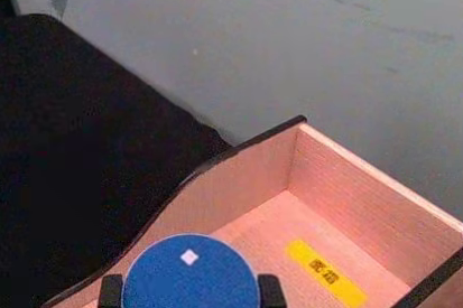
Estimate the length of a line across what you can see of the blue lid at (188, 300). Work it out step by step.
Real size: about 4.6 cm
Edge pixels: (122, 300), (258, 300)
Apparent size = 258 - 122 = 136 px
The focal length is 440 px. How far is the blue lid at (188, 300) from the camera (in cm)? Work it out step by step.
Distance = focal length * real size / apparent size = 440 * 4.6 / 136 = 14.9 cm
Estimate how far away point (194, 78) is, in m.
0.486
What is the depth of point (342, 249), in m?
0.256
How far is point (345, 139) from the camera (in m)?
0.347
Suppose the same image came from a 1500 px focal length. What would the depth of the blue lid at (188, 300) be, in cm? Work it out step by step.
Distance = focal length * real size / apparent size = 1500 * 4.6 / 136 = 50.7 cm
